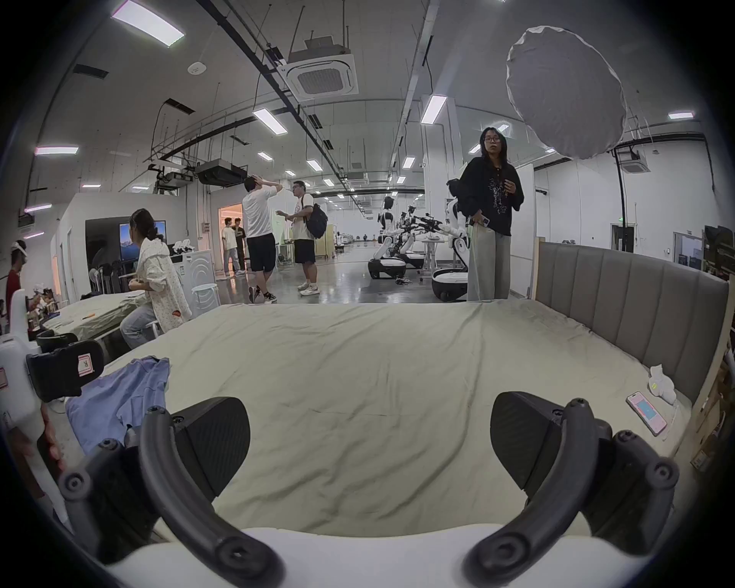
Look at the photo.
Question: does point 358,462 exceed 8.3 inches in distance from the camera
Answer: yes

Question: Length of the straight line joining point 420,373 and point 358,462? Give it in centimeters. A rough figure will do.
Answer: 30 centimeters

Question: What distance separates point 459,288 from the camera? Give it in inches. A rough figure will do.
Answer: 99 inches

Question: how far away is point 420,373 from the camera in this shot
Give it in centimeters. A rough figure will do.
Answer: 54 centimeters

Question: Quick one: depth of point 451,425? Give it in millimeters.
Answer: 352 millimeters

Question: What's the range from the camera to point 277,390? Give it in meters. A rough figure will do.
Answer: 0.47 meters

